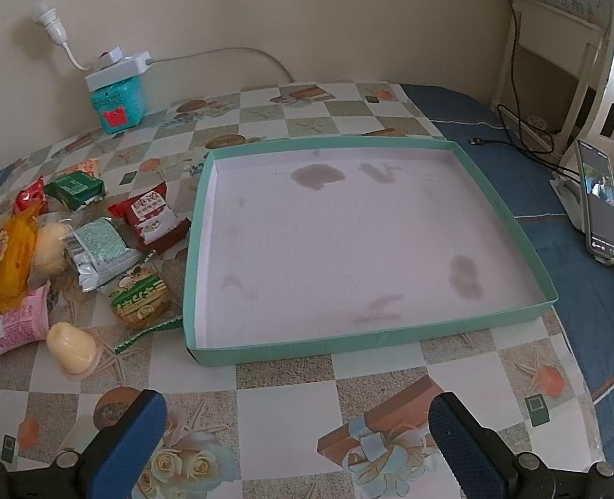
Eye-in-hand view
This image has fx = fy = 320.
Please give distance of point (63, 93) from the shallow teal tray at pixel (207, 225).
~50.9 centimeters
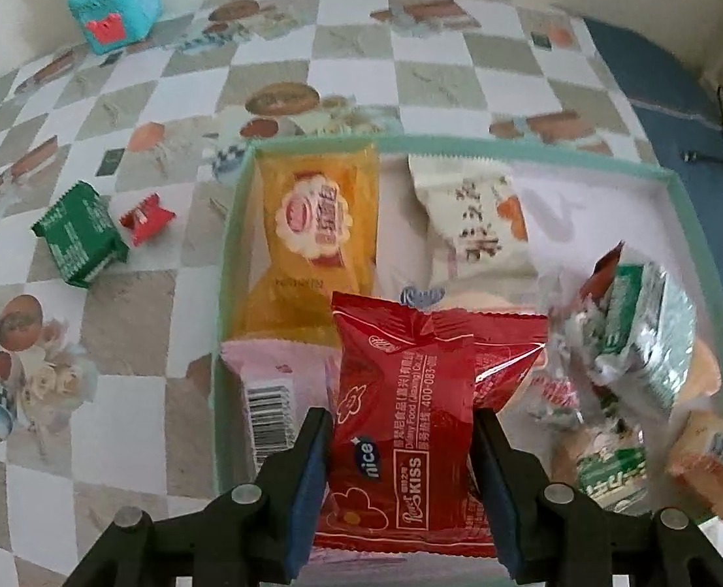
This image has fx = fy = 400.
Please give distance of the green-and-white packet at pixel (641, 318) from the red snack packet at pixel (426, 423).
~11.8 centimeters
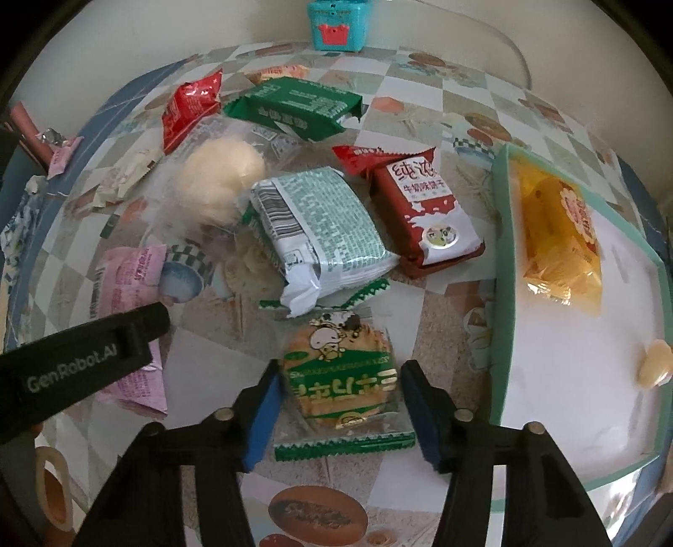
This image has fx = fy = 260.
Please give distance of the tray at pixel (500, 336) from point (342, 272).
~8.5 centimeters
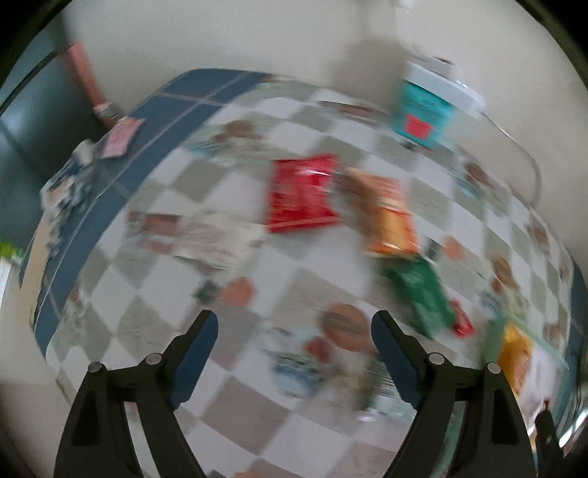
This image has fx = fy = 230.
Please give distance of point (240, 79) from the checkered desk at pixel (154, 279).
~42.8 centimeters
